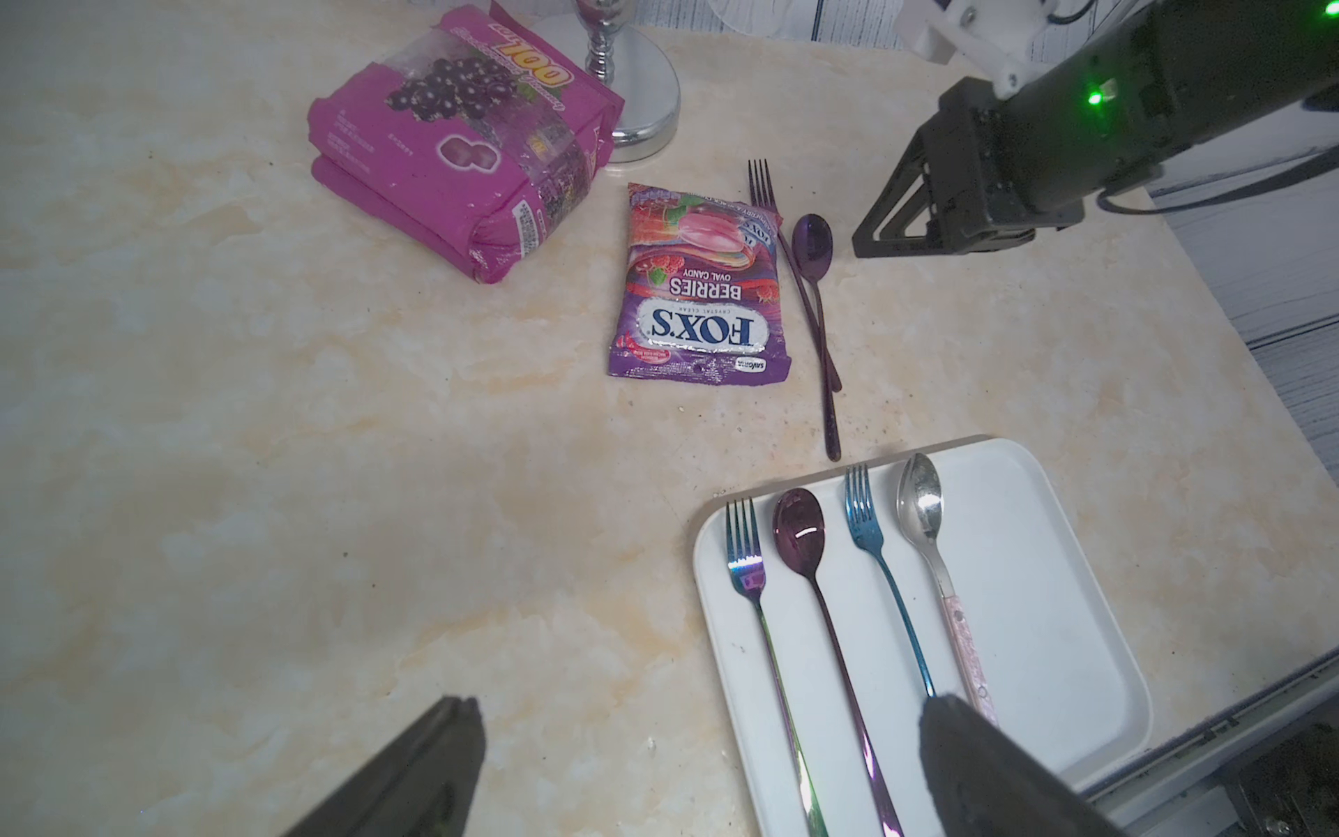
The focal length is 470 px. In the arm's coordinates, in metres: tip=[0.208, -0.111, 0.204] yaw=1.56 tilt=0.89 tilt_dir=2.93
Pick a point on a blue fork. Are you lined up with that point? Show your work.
Blue fork: at (862, 521)
Going straight down, the gripper lands at: (600, 662)
Error right in the picture ~ 0.175 m
Error up in the picture ~ 0.083 m
Picture right, in the arm's axes = (cos(yaw), sin(yaw)) = (cos(1.56), sin(1.56)) = (0.011, 1.000)
Picture up, in the arm's axes = (-sin(yaw), cos(yaw)) = (-1.000, 0.011)
Move = error right * picture right + error up * picture up = 0.175 * (0.011, 1.000) + 0.083 * (-1.000, 0.011) = (-0.081, 0.176) m
New position = tip + move = (0.208, -0.111) + (-0.081, 0.176) = (0.127, 0.065) m
Distance to move = sqrt((-0.081)**2 + 0.176**2) = 0.194 m
Lined up (within 0.02 m)? 0.194 >= 0.02, so no
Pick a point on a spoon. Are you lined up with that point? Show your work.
Spoon: at (797, 518)
Going straight down, the gripper lands at: (600, 662)
Error right in the picture ~ 0.118 m
Error up in the picture ~ 0.078 m
Picture right, in the arm's axes = (cos(yaw), sin(yaw)) = (cos(1.56), sin(1.56)) = (0.011, 1.000)
Picture up, in the arm's axes = (-sin(yaw), cos(yaw)) = (-1.000, 0.011)
Move = error right * picture right + error up * picture up = 0.118 * (0.011, 1.000) + 0.078 * (-1.000, 0.011) = (-0.077, 0.119) m
New position = tip + move = (0.208, -0.111) + (-0.077, 0.119) = (0.131, 0.008) m
Distance to move = sqrt((-0.077)**2 + 0.119**2) = 0.142 m
Lined up (within 0.02 m)? 0.142 >= 0.02, so no
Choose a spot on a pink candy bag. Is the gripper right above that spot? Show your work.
Pink candy bag: at (462, 137)
Going straight down, the gripper lands at: (600, 662)
Error right in the picture ~ -0.107 m
Error up in the picture ~ 0.276 m
Picture right, in the arm's axes = (cos(yaw), sin(yaw)) = (cos(1.56), sin(1.56)) = (0.011, 1.000)
Picture up, in the arm's axes = (-sin(yaw), cos(yaw)) = (-1.000, 0.011)
Move = error right * picture right + error up * picture up = -0.107 * (0.011, 1.000) + 0.276 * (-1.000, 0.011) = (-0.277, -0.104) m
New position = tip + move = (0.208, -0.111) + (-0.277, -0.104) = (-0.069, -0.215) m
Distance to move = sqrt((-0.277)**2 + (-0.104)**2) = 0.296 m
Lined up (within 0.02 m)? 0.296 >= 0.02, so no
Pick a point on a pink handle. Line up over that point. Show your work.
Pink handle: at (964, 649)
Going straight down, the gripper lands at: (600, 662)
Error right in the picture ~ 0.240 m
Error up in the picture ~ 0.006 m
Picture right, in the arm's axes = (cos(yaw), sin(yaw)) = (cos(1.56), sin(1.56)) = (0.011, 1.000)
Picture up, in the arm's axes = (-sin(yaw), cos(yaw)) = (-1.000, 0.011)
Move = error right * picture right + error up * picture up = 0.240 * (0.011, 1.000) + 0.006 * (-1.000, 0.011) = (-0.003, 0.240) m
New position = tip + move = (0.208, -0.111) + (-0.003, 0.240) = (0.205, 0.129) m
Distance to move = sqrt((-0.003)**2 + 0.240**2) = 0.240 m
Lined up to begin with (within 0.02 m)? 0.240 >= 0.02, so no
